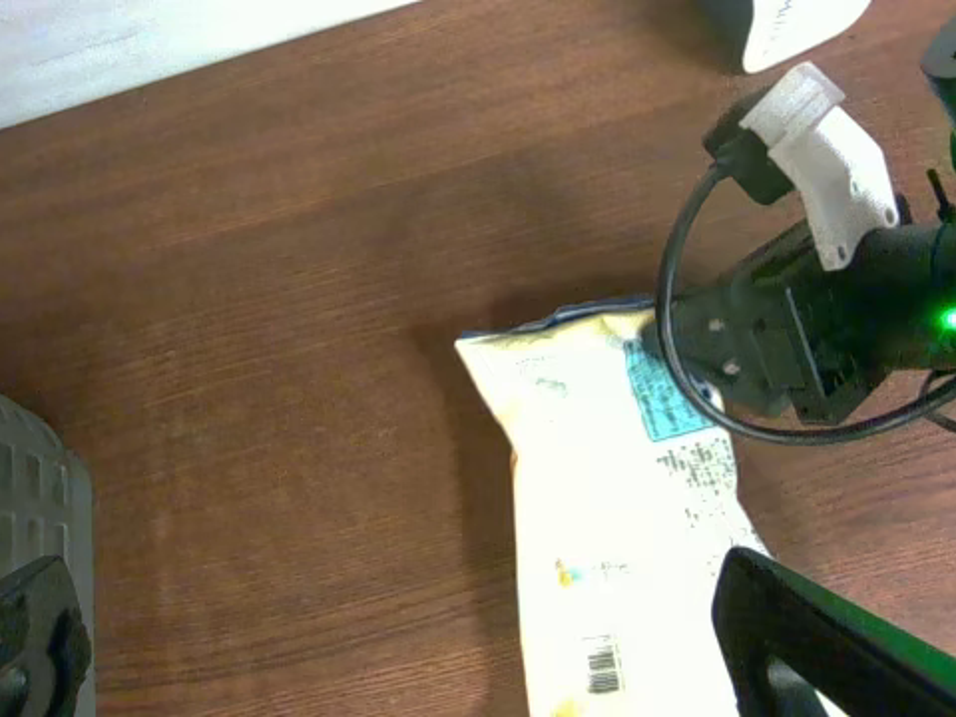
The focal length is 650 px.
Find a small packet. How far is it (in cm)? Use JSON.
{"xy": [630, 520], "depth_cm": 31.0}
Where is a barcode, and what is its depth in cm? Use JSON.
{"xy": [604, 658], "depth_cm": 30.6}
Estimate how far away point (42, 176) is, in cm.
47.3
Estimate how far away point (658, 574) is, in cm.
30.7
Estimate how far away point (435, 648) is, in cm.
33.1
